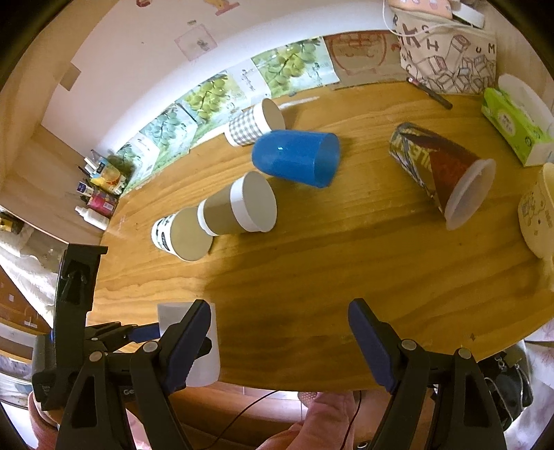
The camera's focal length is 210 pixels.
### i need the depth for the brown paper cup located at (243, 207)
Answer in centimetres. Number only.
21.3

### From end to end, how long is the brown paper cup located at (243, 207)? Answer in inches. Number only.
3.7

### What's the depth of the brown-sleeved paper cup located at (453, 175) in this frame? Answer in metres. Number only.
0.130

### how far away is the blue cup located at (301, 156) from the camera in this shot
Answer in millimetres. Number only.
221

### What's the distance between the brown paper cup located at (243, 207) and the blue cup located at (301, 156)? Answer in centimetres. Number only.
8.4

